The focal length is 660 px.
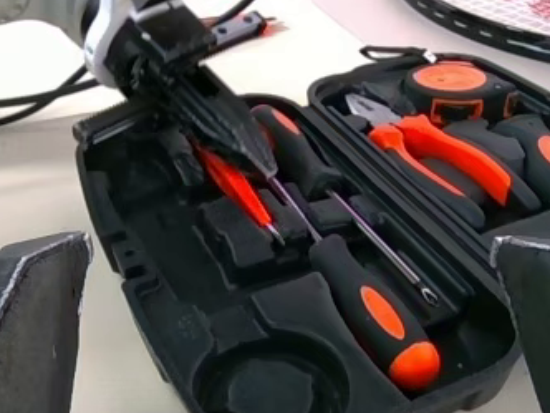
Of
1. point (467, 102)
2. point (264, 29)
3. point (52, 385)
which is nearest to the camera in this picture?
point (52, 385)

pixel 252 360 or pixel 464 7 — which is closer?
pixel 252 360

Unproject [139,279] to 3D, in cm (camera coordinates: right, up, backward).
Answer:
(-5.9, -3.2, -28.3)

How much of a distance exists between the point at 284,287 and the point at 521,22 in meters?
0.40

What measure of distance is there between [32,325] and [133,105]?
303 millimetres

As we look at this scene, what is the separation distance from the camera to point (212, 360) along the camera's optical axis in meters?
0.25

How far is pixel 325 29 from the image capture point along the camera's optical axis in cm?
60.6

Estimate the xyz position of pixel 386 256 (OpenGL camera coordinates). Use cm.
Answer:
(5.2, -2.3, -30.5)

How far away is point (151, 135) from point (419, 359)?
20.4 centimetres

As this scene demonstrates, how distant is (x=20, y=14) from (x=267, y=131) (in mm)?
155

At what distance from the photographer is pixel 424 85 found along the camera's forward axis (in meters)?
0.42

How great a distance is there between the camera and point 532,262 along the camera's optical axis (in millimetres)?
93

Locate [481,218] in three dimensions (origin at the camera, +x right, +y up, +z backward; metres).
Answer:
(0.100, -0.006, -0.321)

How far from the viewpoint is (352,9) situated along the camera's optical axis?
648 millimetres

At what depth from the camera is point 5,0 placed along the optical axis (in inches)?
14.06

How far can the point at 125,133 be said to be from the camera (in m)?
0.37

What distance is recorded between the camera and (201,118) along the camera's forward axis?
1.110 feet

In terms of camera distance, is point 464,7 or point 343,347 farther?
point 464,7

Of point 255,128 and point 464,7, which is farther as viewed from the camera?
point 464,7

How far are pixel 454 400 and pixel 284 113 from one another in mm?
225

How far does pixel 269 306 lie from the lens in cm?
27.4

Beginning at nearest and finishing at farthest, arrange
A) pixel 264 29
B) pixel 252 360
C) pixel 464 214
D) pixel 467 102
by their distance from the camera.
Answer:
pixel 252 360 < pixel 464 214 < pixel 467 102 < pixel 264 29

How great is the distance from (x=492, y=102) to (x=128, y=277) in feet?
0.83
